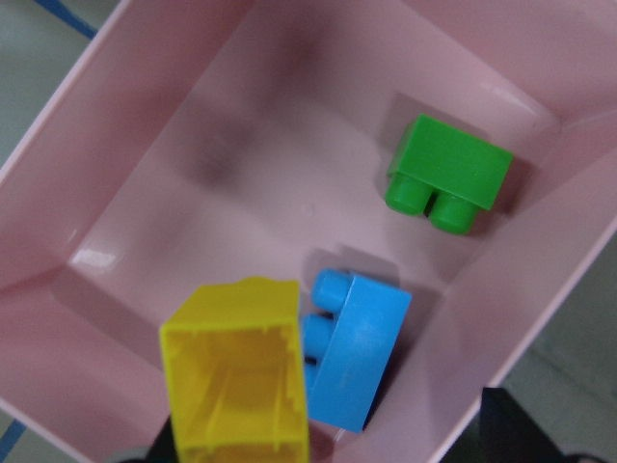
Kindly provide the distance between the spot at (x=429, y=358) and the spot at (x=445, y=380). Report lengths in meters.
~0.031 m.
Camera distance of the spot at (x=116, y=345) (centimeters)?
~30.2 cm.
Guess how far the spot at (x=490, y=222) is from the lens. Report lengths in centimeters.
~30.4 cm.
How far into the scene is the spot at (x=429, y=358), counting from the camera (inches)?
~10.7 in.
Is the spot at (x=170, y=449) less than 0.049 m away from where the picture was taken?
No.
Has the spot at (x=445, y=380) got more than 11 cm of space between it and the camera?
Yes.
